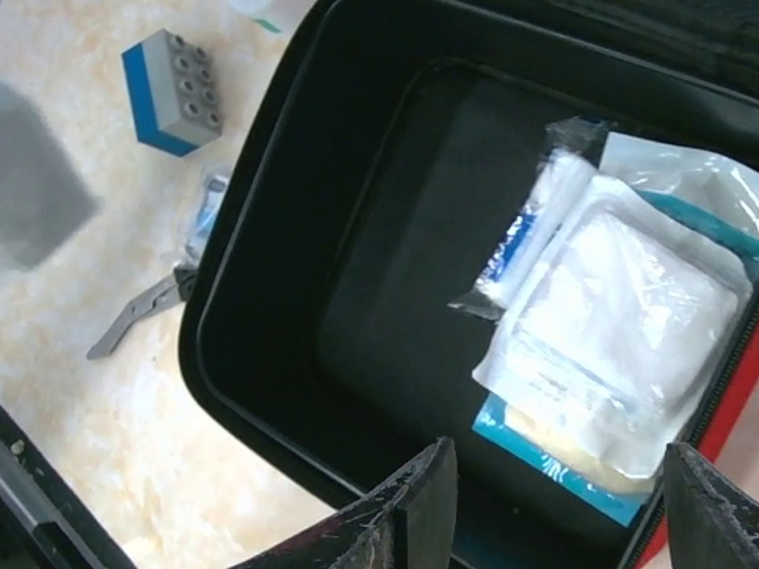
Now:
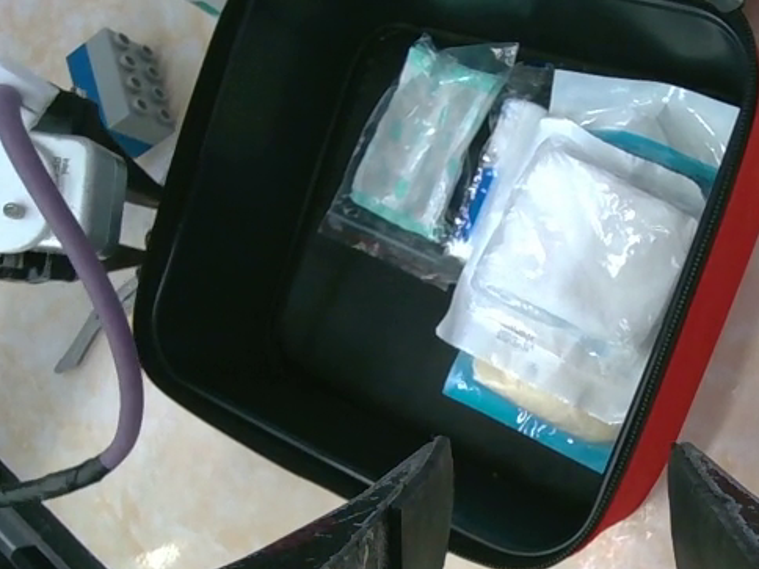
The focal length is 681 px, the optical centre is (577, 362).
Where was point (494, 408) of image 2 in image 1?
[521, 449]
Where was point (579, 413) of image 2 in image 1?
[603, 465]
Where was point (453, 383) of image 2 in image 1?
[483, 421]
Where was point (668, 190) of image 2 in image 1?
[711, 262]
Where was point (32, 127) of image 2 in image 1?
moved
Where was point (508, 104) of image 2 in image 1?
[558, 154]
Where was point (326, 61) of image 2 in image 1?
[381, 90]
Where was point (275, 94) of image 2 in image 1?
[330, 122]
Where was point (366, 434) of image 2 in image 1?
[394, 462]
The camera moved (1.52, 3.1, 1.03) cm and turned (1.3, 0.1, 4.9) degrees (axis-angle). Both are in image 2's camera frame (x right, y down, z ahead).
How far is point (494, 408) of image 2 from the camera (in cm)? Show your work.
In image 1: (521, 449)
Lens distortion: small
Without the rotation = (521, 449) rotated by (-1.3, -0.1, -4.9) degrees = (528, 469)
Disparity in y = 469 - 408 = 61 px
Pixels from centre = 469 - 362 = 107 px
Depth = (focal length · move down - pixels from centre · move ahead) / disparity = (681 · 3.1 - 107 · 1.03) / 61 = (2111.1 - 110.21) / 61 = 2000.89 / 61 = 32.8 cm
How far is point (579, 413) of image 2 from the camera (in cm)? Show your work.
In image 1: (603, 465)
Lens distortion: small
Without the rotation = (603, 465) rotated by (-1.3, -0.1, -4.9) degrees = (611, 478)
Disparity in y = 478 - 413 = 65 px
Pixels from centre = 478 - 362 = 116 px
Depth = (focal length · move down - pixels from centre · move ahead) / disparity = (681 · 3.1 - 116 · 1.03) / 65 = (2111.1 - 119.48) / 65 = 1991.62 / 65 = 30.6 cm
